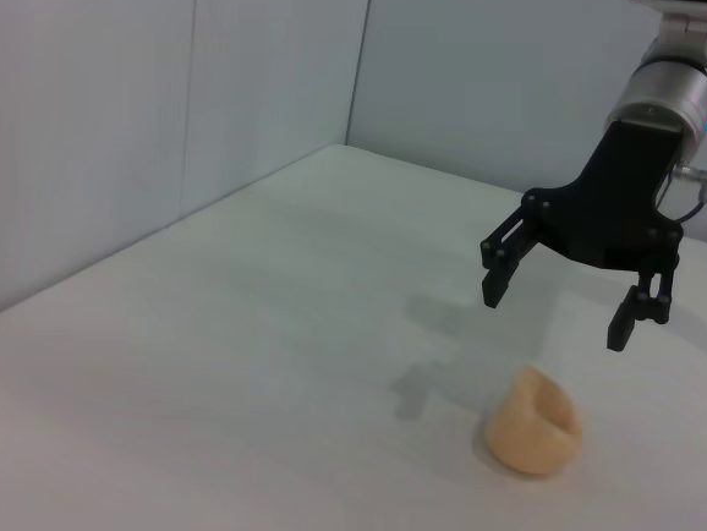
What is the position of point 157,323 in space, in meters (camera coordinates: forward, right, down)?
(0.549, -0.145, 0.043)

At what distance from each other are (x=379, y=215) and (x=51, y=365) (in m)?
0.413

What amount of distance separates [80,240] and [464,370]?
1.024 feet

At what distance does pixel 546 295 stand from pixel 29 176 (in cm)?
45.7

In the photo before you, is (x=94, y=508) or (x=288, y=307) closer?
(x=94, y=508)

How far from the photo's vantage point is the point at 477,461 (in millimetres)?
478

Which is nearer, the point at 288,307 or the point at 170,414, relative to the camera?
the point at 170,414

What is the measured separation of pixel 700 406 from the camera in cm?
59.0

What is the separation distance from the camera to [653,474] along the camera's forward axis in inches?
19.83

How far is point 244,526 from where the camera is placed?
1.314 ft

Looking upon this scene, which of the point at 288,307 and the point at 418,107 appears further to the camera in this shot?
the point at 418,107

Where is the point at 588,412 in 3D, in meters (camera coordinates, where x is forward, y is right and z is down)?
(0.552, 0.172, 0.108)

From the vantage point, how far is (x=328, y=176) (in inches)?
35.37

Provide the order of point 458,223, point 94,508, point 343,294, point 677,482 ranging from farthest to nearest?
point 458,223
point 343,294
point 677,482
point 94,508

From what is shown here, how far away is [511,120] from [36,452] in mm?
721

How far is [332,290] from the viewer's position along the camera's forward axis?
640 mm

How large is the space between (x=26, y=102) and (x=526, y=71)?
2.082ft

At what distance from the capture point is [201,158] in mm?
698

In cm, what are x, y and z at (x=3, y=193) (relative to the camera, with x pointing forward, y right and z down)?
(48.7, -22.9, -4.7)

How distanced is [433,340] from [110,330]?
0.808ft

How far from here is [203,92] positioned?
66.7cm

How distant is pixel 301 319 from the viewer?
58.9 cm

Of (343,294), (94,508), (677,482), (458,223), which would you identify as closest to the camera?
(94,508)
